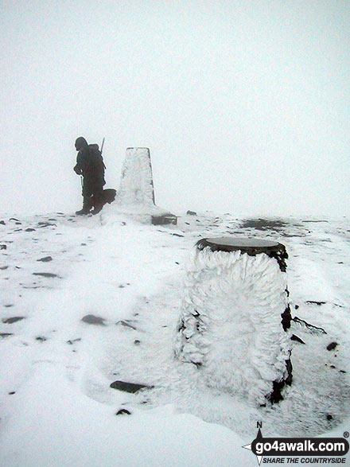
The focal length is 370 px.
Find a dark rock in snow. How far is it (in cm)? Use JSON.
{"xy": [129, 387], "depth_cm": 245.6}
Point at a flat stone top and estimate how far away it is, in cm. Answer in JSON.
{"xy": [242, 243], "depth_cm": 260.5}
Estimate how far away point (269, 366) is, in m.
2.400
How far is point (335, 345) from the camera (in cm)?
288.5
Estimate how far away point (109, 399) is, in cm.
235.9
